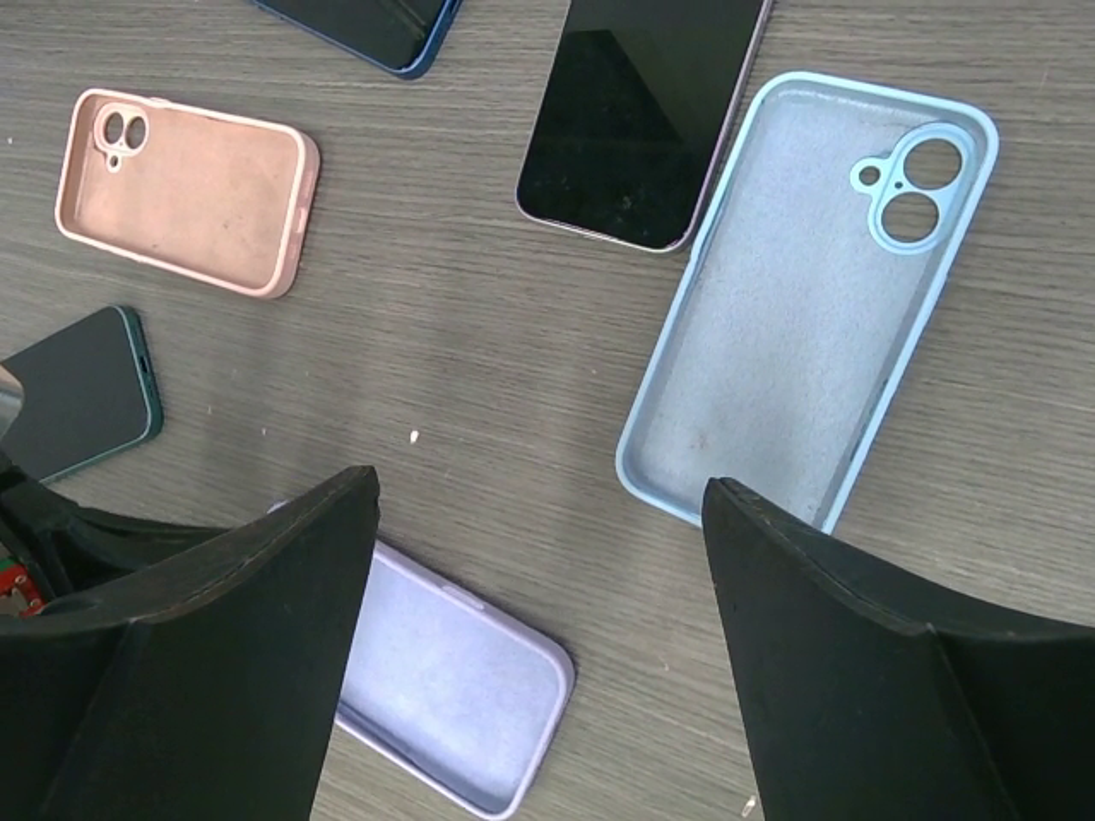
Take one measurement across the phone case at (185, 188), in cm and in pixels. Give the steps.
Actual span ≈ 7.7 cm
Edges: (168, 269), (202, 110)
Apparent span = √((202 - 168)² + (269 - 110)²) = 163 px
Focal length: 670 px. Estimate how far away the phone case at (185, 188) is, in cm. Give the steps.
Distance = focal length × actual span / apparent span = 670 × 7.7 / 163 = 31.7 cm
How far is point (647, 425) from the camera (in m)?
0.24
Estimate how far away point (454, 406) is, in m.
0.27
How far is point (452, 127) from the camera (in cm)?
27.1
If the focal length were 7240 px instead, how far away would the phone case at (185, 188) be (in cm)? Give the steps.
Distance = focal length × actual span / apparent span = 7240 × 7.7 / 163 = 342.0 cm
